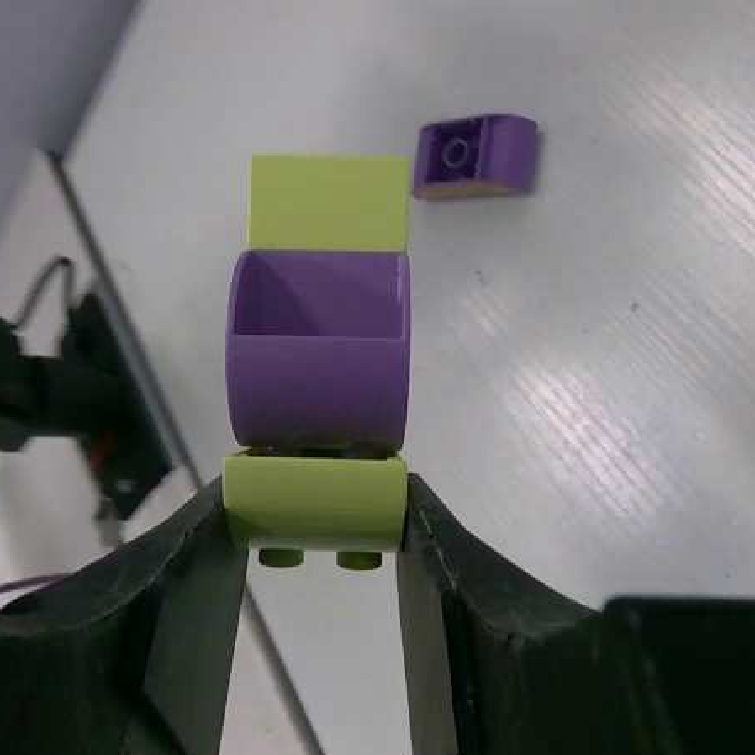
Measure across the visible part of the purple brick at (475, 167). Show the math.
True span ~ 3.4 cm
Edge pixels: (473, 119), (477, 196)
Span in pixels = sqrt((477 - 473)**2 + (196 - 119)**2) = 77 px
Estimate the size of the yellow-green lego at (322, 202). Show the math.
True span ~ 3.1 cm
Edge pixels: (250, 202), (408, 204)
Span in pixels = sqrt((408 - 250)**2 + (204 - 202)**2) = 158 px
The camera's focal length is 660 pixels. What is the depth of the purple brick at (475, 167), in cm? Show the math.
Depth = focal length * true span / span in pixels = 660 * 3.4 / 77 = 29.1 cm
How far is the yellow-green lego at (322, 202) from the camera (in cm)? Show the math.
Depth = focal length * true span / span in pixels = 660 * 3.1 / 158 = 12.9 cm
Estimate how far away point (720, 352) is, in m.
0.245
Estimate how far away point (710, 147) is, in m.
0.251
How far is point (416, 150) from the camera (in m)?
0.347
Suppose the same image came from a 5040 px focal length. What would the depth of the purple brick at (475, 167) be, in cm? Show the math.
Depth = focal length * true span / span in pixels = 5040 * 3.4 / 77 = 222.5 cm
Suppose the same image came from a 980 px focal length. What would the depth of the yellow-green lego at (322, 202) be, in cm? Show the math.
Depth = focal length * true span / span in pixels = 980 * 3.1 / 158 = 19.2 cm
